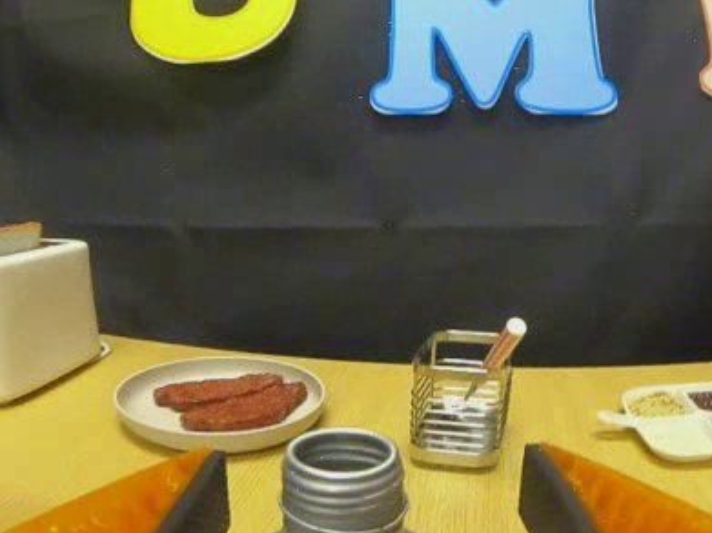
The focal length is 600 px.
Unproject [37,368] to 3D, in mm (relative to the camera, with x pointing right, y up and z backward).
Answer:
(-333, -127, -556)

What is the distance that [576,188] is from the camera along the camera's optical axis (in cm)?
72.1

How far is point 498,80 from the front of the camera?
72.0 centimetres

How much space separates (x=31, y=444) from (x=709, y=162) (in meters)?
0.847

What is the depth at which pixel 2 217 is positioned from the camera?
34.74 inches

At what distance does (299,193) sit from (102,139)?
330 millimetres

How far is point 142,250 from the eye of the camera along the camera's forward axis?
0.837 m

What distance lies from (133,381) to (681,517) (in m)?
0.508

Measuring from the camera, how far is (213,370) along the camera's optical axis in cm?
57.7

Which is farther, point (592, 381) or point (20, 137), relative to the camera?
point (20, 137)

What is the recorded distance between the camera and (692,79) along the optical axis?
67.2cm

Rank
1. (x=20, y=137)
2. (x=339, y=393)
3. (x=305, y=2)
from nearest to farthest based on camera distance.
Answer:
1. (x=339, y=393)
2. (x=305, y=2)
3. (x=20, y=137)

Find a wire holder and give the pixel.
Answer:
(459, 395)

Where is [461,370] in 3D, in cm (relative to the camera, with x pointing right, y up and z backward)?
(7.5, -8.6, -41.8)

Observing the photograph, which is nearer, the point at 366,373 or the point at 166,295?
the point at 366,373

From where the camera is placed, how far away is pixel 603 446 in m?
0.447

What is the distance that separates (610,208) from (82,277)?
65.4 cm

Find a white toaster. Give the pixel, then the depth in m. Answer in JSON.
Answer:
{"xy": [4, 319], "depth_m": 0.512}

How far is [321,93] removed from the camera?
30.02 inches
